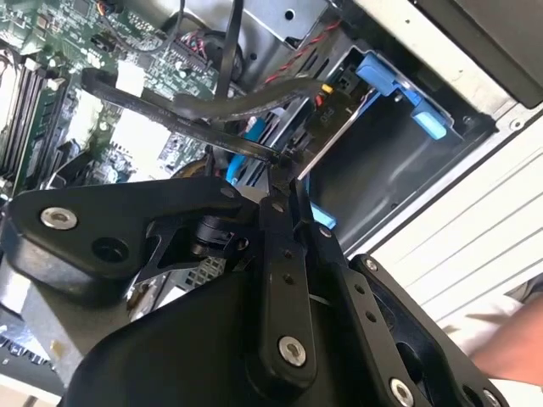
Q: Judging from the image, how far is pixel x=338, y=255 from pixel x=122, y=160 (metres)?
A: Approximately 0.282m.
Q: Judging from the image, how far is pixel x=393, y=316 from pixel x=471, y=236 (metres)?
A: Approximately 0.322m.
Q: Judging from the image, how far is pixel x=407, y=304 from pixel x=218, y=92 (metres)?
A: Approximately 0.149m.
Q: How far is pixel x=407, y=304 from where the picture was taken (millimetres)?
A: Roughly 101mm from the viewpoint.
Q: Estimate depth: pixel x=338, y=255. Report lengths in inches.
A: Roughly 4.4in from the viewpoint.
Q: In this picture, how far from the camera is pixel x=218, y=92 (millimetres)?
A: Estimated at 192mm.
